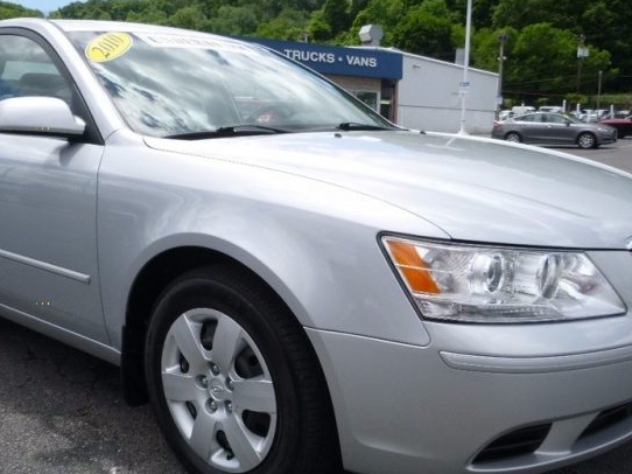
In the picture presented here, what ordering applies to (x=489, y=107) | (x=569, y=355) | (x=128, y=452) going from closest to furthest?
(x=569, y=355) → (x=128, y=452) → (x=489, y=107)

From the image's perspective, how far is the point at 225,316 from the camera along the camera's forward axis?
208 cm

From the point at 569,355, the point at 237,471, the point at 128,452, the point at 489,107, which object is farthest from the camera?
the point at 489,107

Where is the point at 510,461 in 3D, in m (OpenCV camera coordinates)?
(0.50, 0.58, 1.86)

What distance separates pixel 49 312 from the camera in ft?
9.02

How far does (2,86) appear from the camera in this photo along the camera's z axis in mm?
3152

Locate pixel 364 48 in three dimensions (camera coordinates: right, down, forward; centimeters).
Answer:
(217, -856, 3261)

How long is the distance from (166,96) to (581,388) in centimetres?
180

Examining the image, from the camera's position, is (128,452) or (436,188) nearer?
(436,188)

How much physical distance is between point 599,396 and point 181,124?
166 cm

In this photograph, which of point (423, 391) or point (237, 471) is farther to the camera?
point (237, 471)

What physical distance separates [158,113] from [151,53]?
44cm

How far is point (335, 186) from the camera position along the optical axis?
199 cm

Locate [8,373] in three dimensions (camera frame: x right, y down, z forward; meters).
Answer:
(-1.45, 0.64, 3.26)

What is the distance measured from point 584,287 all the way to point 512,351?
12.5 inches

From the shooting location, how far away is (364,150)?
8.27ft

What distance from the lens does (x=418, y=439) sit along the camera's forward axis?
1.83m

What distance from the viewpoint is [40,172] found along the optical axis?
267 cm

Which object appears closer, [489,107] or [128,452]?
[128,452]

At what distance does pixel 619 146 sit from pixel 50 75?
2952cm

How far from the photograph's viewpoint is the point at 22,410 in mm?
2861

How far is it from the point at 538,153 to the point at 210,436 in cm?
171

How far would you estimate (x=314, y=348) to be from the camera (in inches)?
75.1
